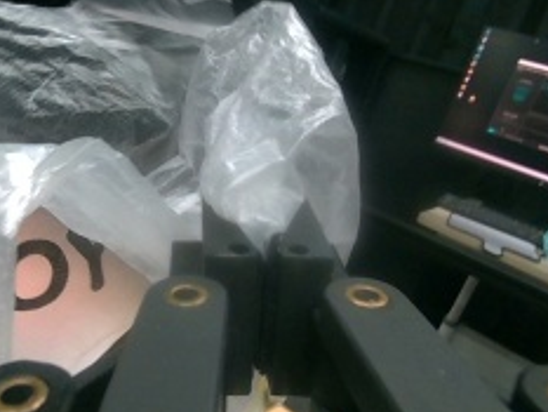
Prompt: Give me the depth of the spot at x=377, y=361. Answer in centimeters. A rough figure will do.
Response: 6 centimeters

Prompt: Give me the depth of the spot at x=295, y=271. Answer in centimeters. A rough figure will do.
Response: 8 centimeters

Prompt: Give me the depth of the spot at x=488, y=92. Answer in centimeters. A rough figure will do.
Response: 153 centimeters

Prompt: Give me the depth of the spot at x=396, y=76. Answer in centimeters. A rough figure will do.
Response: 202 centimeters

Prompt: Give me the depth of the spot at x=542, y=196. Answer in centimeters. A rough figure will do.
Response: 154 centimeters

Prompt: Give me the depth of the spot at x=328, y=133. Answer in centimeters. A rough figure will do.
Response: 12 centimeters

